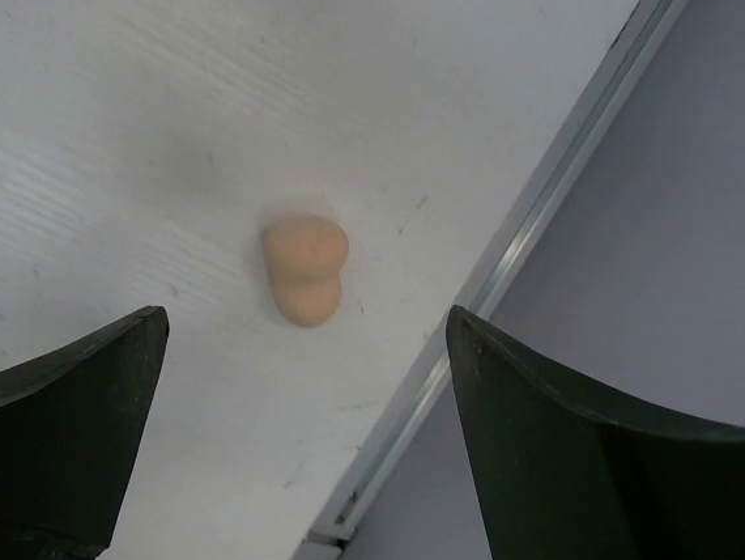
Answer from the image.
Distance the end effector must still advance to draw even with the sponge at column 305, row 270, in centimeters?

6

